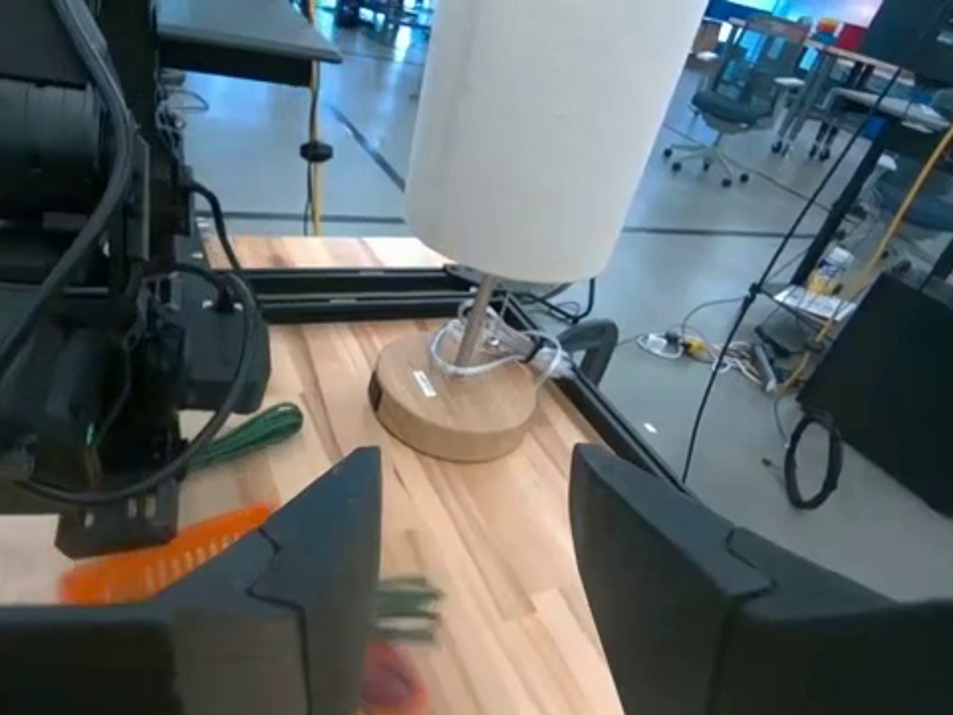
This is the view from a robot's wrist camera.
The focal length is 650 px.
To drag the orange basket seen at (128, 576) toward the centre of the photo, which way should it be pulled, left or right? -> right
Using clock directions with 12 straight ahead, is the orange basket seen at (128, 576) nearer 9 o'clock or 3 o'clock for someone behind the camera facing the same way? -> 9 o'clock
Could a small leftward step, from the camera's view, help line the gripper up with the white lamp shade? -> no
